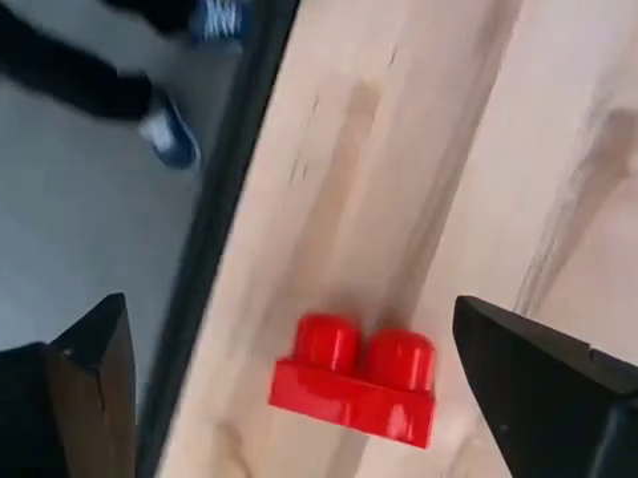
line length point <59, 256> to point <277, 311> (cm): 112
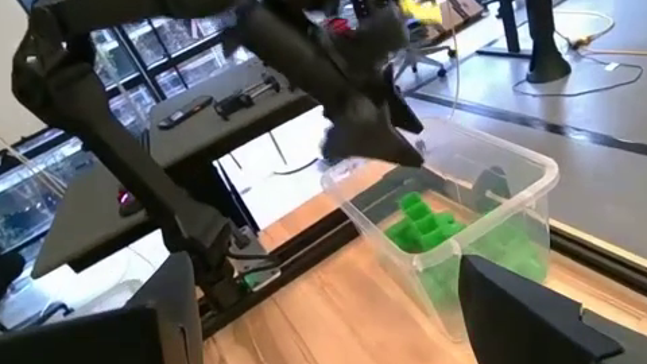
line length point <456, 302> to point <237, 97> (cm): 74
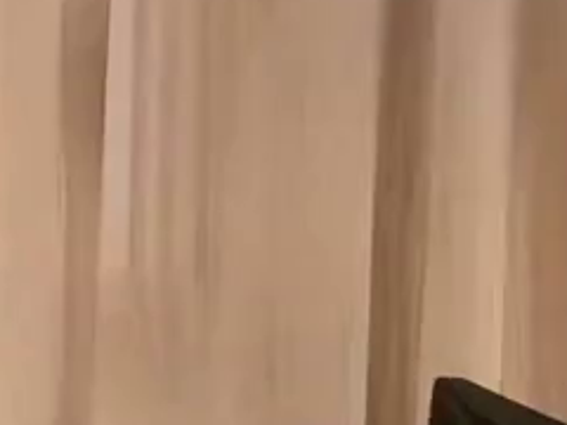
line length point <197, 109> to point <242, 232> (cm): 4
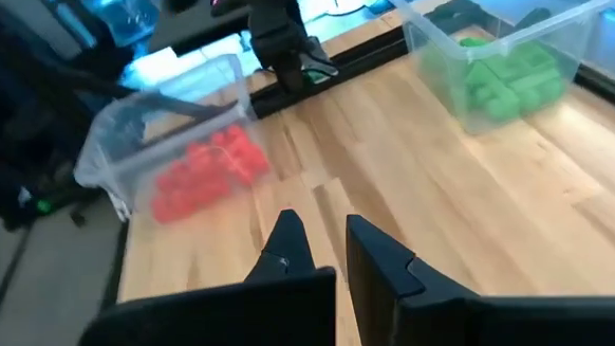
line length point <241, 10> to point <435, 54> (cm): 65
